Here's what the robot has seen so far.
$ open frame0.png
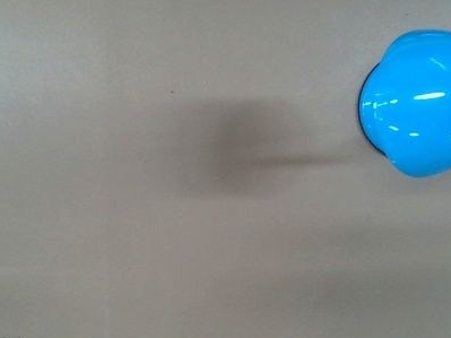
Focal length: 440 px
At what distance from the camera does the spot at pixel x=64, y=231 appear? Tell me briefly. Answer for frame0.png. Maybe 0.561 m.
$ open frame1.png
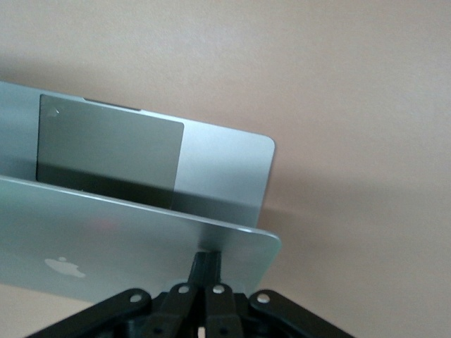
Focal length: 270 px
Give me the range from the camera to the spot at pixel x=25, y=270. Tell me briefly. About 0.206 m.
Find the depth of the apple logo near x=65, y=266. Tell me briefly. Maybe 0.195 m.
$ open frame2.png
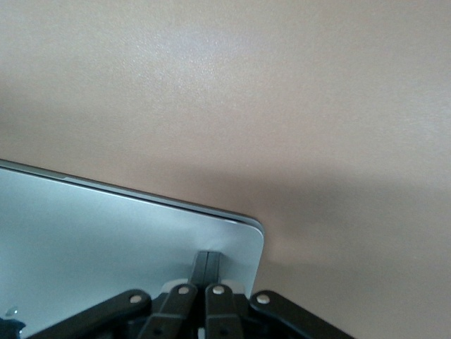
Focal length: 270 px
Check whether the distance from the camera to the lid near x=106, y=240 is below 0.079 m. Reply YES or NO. NO.
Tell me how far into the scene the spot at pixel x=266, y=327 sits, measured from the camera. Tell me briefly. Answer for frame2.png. Roughly 0.103 m from the viewpoint.
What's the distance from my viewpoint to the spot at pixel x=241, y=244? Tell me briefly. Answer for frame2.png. 0.164 m.
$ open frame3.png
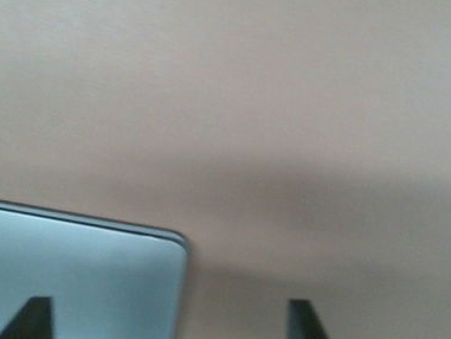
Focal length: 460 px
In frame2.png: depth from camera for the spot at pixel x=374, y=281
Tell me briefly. Roughly 0.175 m from the viewpoint.
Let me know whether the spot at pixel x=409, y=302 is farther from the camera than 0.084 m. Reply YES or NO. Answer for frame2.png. YES.
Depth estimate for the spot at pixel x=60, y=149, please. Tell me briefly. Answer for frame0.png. Roughly 0.551 m from the viewpoint.
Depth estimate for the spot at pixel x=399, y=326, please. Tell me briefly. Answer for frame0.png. 0.625 m.
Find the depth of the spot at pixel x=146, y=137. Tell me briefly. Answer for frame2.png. 0.167 m, roughly.
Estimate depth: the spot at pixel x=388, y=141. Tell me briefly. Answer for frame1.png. Maybe 0.250 m.
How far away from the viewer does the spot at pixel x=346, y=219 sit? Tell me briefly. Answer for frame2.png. Around 0.169 m.
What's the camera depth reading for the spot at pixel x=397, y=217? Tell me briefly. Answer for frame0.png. The depth is 0.608 m.
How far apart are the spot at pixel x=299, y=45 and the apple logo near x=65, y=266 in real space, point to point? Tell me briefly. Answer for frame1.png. Best guess: 0.257 m.
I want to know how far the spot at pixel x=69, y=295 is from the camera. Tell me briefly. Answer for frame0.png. I'd say 0.570 m.
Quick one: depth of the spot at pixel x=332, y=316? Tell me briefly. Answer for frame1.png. Looks like 0.288 m.
